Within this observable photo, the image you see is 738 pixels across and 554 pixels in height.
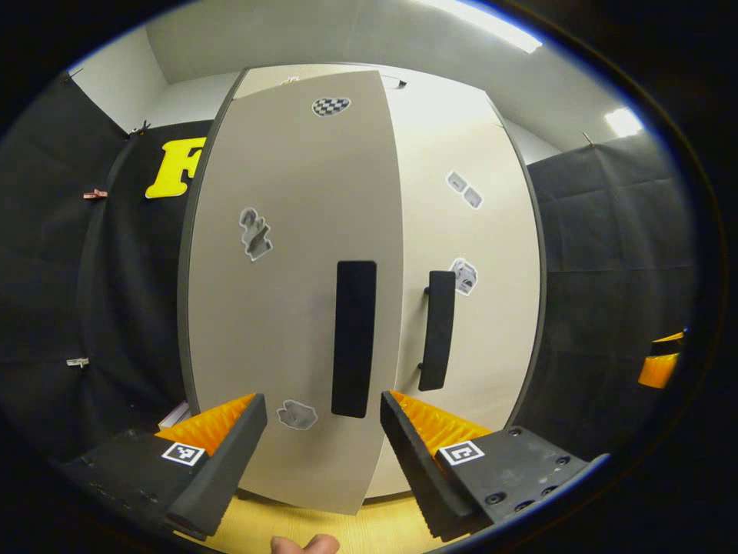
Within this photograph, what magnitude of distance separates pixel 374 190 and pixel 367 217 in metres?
0.03

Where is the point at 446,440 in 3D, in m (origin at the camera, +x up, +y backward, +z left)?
(-0.080, -0.082, -0.039)

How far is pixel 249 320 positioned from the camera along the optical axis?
228 millimetres

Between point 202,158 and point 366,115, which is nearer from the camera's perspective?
point 366,115

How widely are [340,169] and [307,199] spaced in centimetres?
4.8

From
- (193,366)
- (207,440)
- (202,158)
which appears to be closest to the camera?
(207,440)

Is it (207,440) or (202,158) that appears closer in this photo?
(207,440)

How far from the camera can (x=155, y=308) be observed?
0.58 metres

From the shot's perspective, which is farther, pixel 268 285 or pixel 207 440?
pixel 268 285

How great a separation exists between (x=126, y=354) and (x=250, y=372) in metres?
0.77

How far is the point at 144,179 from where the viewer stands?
1.898 feet

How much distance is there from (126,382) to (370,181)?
1023mm

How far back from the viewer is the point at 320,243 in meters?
0.22

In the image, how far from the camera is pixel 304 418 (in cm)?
20.5

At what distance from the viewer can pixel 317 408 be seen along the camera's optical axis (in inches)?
7.99

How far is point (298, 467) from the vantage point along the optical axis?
19.9 centimetres

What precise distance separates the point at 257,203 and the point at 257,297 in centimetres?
11.7

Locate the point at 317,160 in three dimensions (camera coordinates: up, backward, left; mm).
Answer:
(139, -226, 49)

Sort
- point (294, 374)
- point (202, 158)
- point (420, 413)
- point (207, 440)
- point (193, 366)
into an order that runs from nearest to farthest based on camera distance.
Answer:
1. point (207, 440)
2. point (420, 413)
3. point (294, 374)
4. point (193, 366)
5. point (202, 158)

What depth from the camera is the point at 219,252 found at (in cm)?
24.5

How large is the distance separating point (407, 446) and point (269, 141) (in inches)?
13.75

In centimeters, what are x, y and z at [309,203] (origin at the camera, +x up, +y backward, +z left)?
(8.1, -22.3, 5.5)

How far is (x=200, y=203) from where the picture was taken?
26.1cm
